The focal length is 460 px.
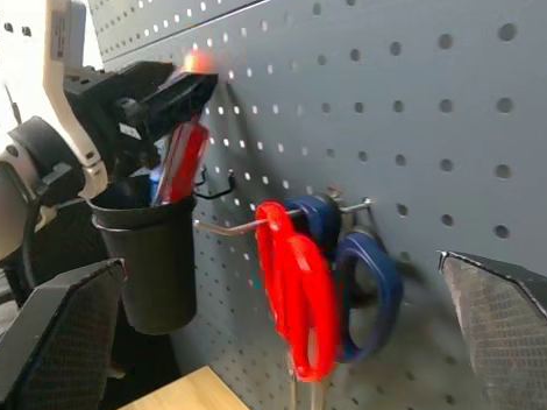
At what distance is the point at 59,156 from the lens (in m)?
0.257

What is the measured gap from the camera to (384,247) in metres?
0.237

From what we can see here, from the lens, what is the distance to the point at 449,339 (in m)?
0.220

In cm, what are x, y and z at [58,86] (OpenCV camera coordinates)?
(-11.9, -6.6, 25.0)

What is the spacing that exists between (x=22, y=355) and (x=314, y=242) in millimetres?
198

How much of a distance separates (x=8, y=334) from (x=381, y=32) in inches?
7.45

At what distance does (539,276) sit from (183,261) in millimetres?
300

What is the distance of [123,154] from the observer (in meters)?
0.282

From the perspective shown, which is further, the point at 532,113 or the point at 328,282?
the point at 328,282

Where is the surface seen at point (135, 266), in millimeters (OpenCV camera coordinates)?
(-104, 46, 339)

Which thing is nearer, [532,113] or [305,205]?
[532,113]

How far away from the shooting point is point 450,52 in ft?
0.598

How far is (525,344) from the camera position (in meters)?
0.078

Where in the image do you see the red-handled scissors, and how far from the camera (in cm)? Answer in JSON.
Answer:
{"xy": [296, 297], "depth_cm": 23.8}

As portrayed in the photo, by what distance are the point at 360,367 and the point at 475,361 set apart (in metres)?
0.205

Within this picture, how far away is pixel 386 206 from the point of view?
0.752ft

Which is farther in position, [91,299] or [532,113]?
[532,113]

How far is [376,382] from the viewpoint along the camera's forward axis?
278mm

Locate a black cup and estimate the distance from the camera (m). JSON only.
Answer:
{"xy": [149, 256], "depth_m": 0.337}
